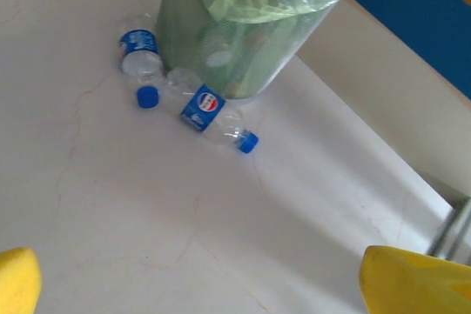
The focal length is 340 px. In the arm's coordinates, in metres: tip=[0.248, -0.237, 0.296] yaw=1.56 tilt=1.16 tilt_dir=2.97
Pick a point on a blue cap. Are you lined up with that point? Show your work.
Blue cap: at (147, 94)
Spot straight below the gripper: below the image
Gap right in the image ≈ 0.015 m
Gap up in the image ≈ 0.307 m
Image right, in the arm's axes = (cos(yaw), sin(yaw)) = (cos(1.56), sin(1.56)) = (0.011, 1.000)
Image up, in the arm's axes = (-sin(yaw), cos(yaw)) = (-1.000, 0.011)
Move = gap right × image right + gap up × image up = 0.015 × (0.011, 1.000) + 0.307 × (-1.000, 0.011) = (-0.307, 0.018) m
New position = tip + move = (0.248, -0.237) + (-0.307, 0.018) = (-0.059, -0.219) m
Distance to move = √((-0.307)² + 0.018²) = 0.308 m
Lined up (within 0.02 m)? 0.308 ≥ 0.02, so no
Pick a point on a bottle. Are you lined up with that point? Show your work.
Bottle: at (188, 98)
Spot straight below the gripper: below the image
Gap right in the image ≈ 0.068 m
Gap up in the image ≈ 0.302 m
Image right, in the arm's axes = (cos(yaw), sin(yaw)) = (cos(1.56), sin(1.56)) = (0.011, 1.000)
Image up, in the arm's axes = (-sin(yaw), cos(yaw)) = (-1.000, 0.011)
Move = gap right × image right + gap up × image up = 0.068 × (0.011, 1.000) + 0.302 × (-1.000, 0.011) = (-0.301, 0.071) m
New position = tip + move = (0.248, -0.237) + (-0.301, 0.071) = (-0.053, -0.166) m
Distance to move = √((-0.301)² + 0.071²) = 0.309 m
Lined up (within 0.02 m)? 0.309 ≥ 0.02, so no
